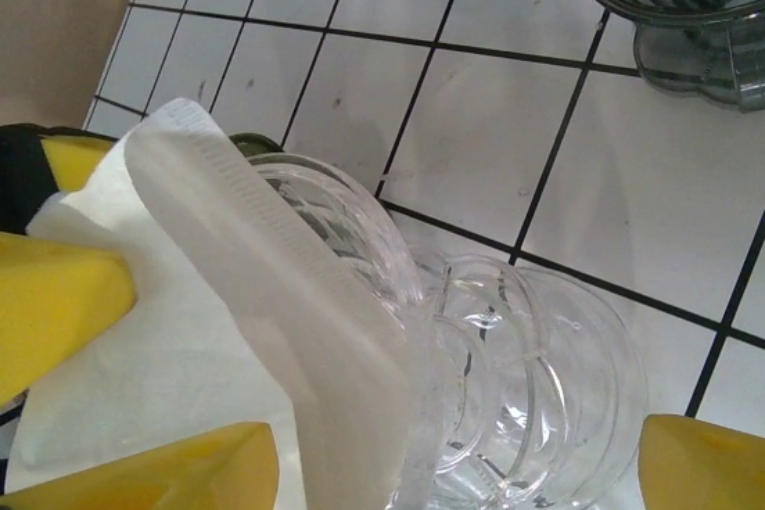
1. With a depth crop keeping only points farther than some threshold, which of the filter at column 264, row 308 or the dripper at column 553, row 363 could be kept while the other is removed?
the dripper
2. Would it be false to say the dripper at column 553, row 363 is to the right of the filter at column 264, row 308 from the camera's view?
no
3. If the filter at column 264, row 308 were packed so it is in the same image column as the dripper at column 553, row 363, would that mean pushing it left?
no
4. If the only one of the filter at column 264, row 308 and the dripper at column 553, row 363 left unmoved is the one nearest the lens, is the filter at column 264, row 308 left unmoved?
yes
